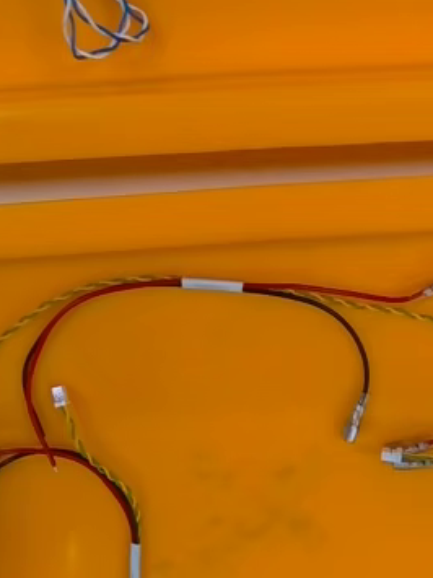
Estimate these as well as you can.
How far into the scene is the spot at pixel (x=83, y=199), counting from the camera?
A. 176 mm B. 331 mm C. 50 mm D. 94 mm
A. 176 mm
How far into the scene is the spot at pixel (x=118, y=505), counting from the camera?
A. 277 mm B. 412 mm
A. 277 mm
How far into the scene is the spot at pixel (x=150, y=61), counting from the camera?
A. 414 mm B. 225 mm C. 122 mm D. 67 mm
B. 225 mm
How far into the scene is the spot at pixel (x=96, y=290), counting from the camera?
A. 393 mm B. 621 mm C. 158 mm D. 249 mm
D. 249 mm
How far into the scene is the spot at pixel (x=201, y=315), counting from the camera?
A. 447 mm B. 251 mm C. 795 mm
B. 251 mm
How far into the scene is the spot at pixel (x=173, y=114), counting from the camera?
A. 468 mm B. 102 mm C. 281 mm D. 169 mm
D. 169 mm
